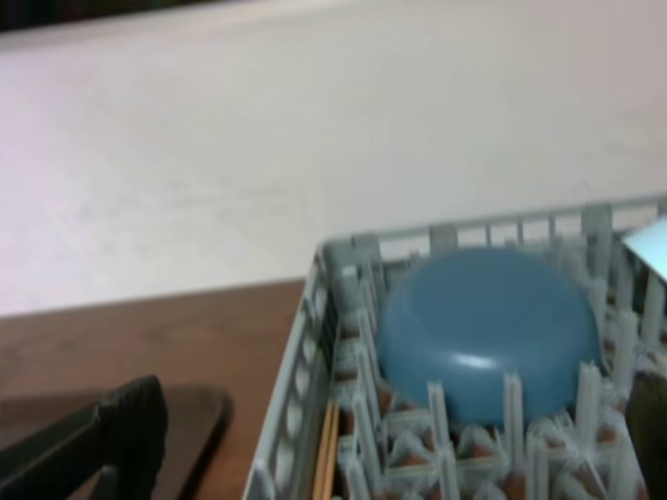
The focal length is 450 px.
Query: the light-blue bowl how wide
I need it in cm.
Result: 17.5cm, roughly.
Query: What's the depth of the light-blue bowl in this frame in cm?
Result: Around 36.1cm.
